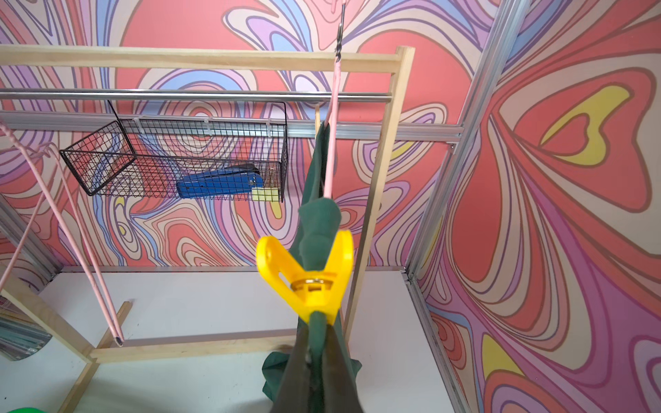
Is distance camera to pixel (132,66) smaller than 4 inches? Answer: nope
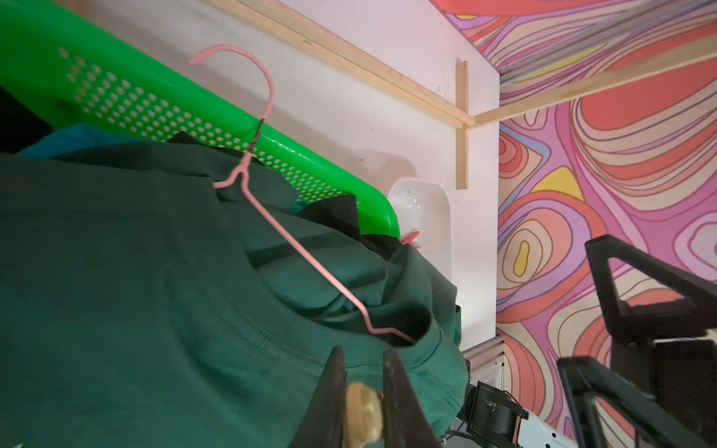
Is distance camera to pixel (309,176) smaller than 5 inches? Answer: nope
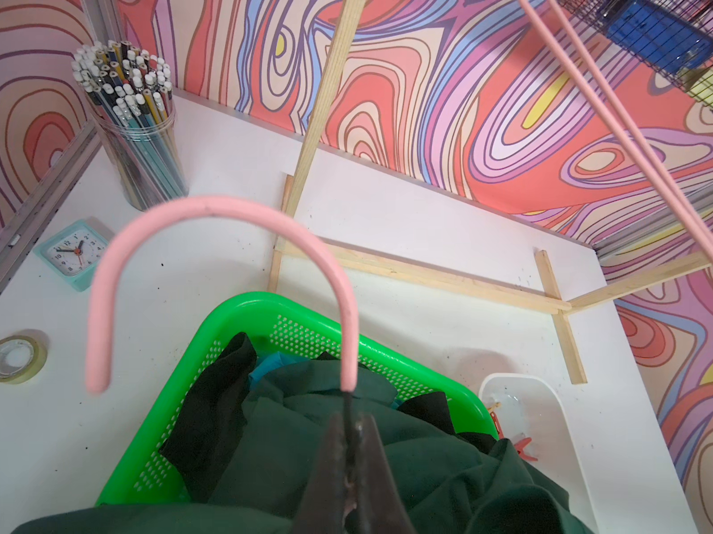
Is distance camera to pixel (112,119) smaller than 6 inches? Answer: nope
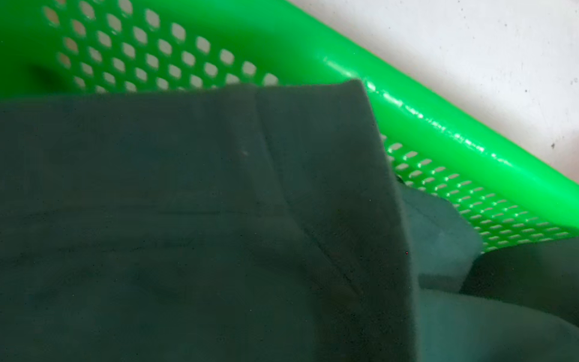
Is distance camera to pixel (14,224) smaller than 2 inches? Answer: nope
